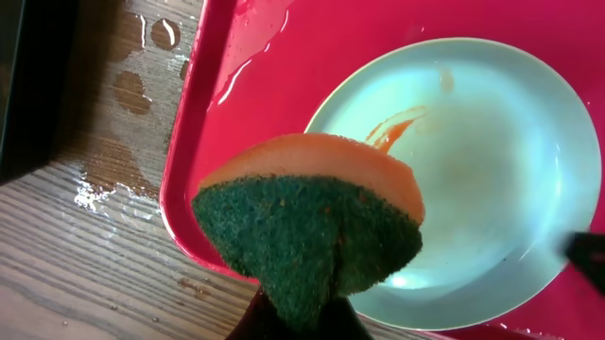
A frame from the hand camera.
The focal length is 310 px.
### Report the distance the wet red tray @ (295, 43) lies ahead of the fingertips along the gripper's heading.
About 5.3 inches, forward only.

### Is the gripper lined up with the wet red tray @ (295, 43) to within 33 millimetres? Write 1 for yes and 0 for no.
0

